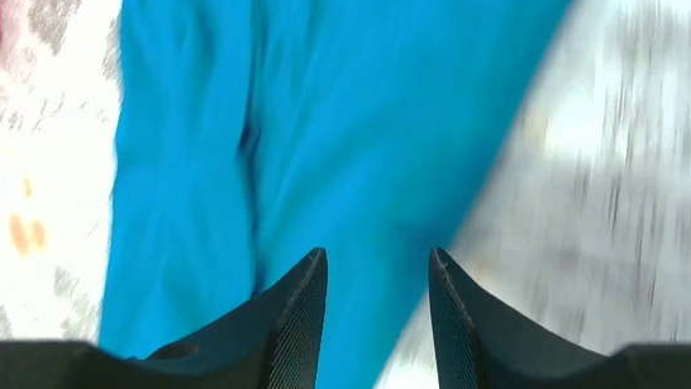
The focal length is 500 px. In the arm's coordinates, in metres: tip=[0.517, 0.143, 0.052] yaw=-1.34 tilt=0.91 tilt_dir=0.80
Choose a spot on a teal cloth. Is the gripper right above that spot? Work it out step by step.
Teal cloth: pixel (334, 43)
Going straight down, the gripper lands at: (435, 235)
Gap right in the picture ≈ -0.042 m
Gap up in the picture ≈ 0.070 m
Picture right, in the arm's axes = (cos(yaw), sin(yaw)) = (cos(-1.34), sin(-1.34)) = (0.229, -0.973)
Picture up, in the arm's axes = (-sin(yaw), cos(yaw)) = (0.973, 0.229)
Move = gap right × picture right + gap up × picture up = -0.042 × (0.229, -0.973) + 0.070 × (0.973, 0.229) = (0.058, 0.057) m
Goal = tip + move = (0.517, 0.143) + (0.058, 0.057) = (0.575, 0.200) m
Length of the move = √(0.058² + 0.057²) = 0.081 m
Lined up (within 0.02 m)? 0.081 ≥ 0.02, so no
